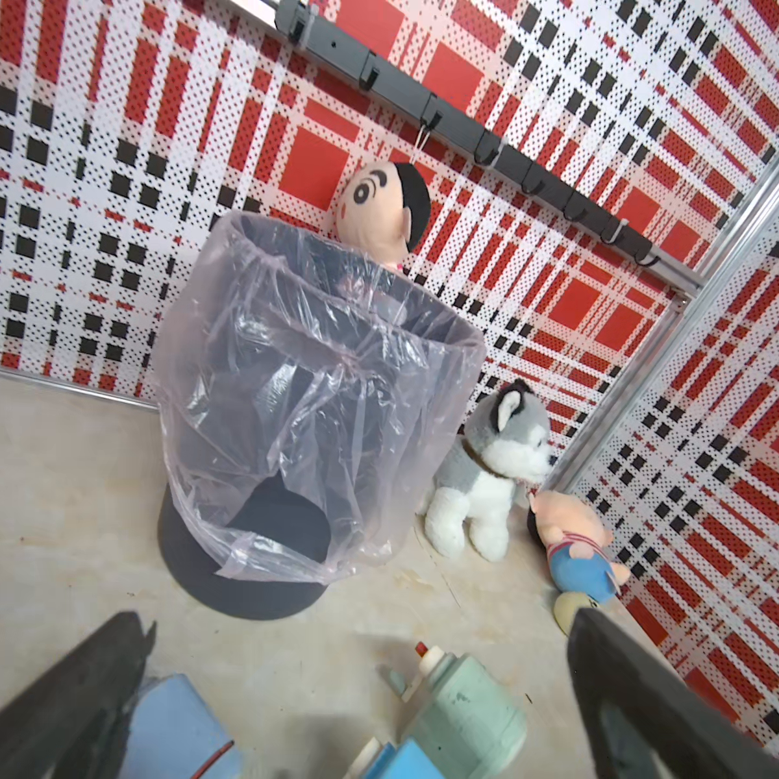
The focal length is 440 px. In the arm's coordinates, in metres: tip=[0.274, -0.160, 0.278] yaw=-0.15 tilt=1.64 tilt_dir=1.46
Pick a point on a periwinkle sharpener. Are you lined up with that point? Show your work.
Periwinkle sharpener: pixel (175, 729)
Where the gripper would land if lowered vertically: below the picture
Offset right in the picture ≈ -0.018 m
Offset up in the picture ≈ 0.079 m
Picture right, in the arm's axes = (cos(yaw), sin(yaw)) = (cos(-0.15), sin(-0.15)) = (0.989, -0.149)
Picture up, in the arm's axes = (-sin(yaw), cos(yaw)) = (0.149, 0.989)
Move = offset right * picture right + offset up * picture up = -0.018 * (0.989, -0.149) + 0.079 * (0.149, 0.989) = (-0.006, 0.081) m
Goal = tip + move = (0.274, -0.160) + (-0.006, 0.081) = (0.268, -0.079) m
Length of the move = sqrt((-0.006)^2 + 0.081^2) = 0.081 m
Lined up (within 0.02 m)? 0.081 >= 0.02, so no
